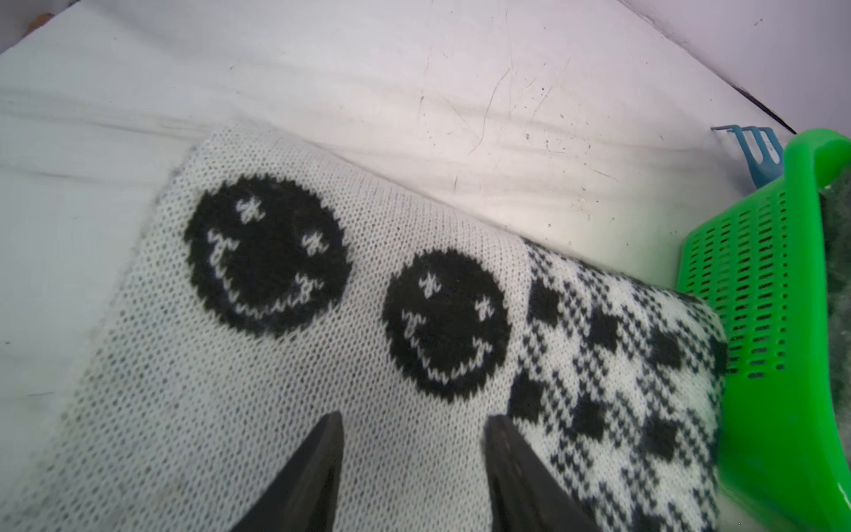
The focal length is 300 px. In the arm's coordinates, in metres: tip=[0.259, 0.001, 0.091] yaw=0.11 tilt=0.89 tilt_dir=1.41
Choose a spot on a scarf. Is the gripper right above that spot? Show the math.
Scarf: at (322, 368)
Going straight down, the gripper lands at: (398, 421)
Error right in the image ≈ -0.032 m
Error up in the image ≈ 0.019 m
Image right, in the arm's axes = (cos(yaw), sin(yaw)) = (cos(0.11), sin(0.11)) = (0.994, 0.110)
Image up, in the arm's axes = (-sin(yaw), cos(yaw)) = (-0.110, 0.994)
Move = error right × image right + error up × image up = -0.032 × (0.994, 0.110) + 0.019 × (-0.110, 0.994) = (-0.034, 0.015) m
New position = tip + move = (0.259, 0.001) + (-0.034, 0.015) = (0.225, 0.016) m
Distance to move = √((-0.034)² + 0.015²) = 0.037 m
Lined up (within 0.02 m)? 0.037 ≥ 0.02, so no
